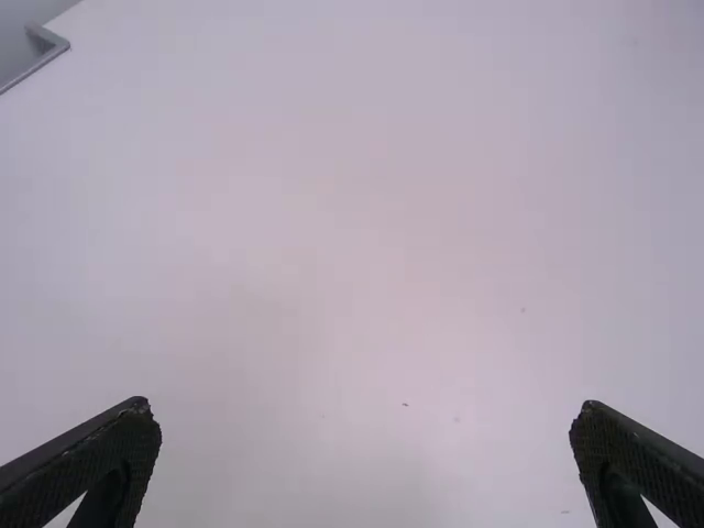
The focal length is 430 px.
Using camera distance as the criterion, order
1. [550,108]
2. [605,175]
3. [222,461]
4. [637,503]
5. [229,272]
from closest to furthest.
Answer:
[637,503]
[222,461]
[229,272]
[605,175]
[550,108]

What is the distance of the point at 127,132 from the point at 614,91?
311mm

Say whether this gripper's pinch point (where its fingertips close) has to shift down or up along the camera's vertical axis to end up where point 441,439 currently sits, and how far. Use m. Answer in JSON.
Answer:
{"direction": "down", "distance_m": 0.038}

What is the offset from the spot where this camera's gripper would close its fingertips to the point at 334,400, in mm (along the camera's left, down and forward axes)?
(12, 23, 91)

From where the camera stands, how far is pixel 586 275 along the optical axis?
0.726ft

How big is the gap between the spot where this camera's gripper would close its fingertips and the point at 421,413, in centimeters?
9.8

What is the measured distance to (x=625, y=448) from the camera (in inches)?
3.02

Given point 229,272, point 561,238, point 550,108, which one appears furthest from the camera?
point 550,108

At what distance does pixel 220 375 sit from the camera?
0.187 meters

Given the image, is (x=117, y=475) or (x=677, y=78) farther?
(x=677, y=78)

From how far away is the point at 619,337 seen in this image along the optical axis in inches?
8.15

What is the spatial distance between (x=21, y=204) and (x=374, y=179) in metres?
0.185

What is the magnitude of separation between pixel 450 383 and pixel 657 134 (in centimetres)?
21.7

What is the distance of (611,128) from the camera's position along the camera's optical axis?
10.65 inches

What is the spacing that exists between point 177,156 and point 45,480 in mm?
208

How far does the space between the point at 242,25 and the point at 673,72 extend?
11.94 inches

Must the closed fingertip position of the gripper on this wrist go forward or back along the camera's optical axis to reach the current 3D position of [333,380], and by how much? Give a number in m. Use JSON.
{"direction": "forward", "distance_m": 0.095}

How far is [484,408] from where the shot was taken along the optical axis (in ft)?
0.616

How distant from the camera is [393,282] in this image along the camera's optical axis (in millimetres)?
213

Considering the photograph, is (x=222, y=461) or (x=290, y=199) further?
(x=290, y=199)

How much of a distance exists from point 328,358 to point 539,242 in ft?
0.417

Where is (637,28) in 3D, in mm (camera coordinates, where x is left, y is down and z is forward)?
(-208, -181, 320)

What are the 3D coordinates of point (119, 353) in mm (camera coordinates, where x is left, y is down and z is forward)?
(107, 38, 189)

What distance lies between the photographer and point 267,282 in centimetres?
20.9

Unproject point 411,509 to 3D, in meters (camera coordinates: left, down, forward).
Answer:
(-0.020, 0.096, 0.169)

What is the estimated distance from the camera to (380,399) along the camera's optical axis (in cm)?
18.7

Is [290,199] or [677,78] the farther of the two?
[677,78]
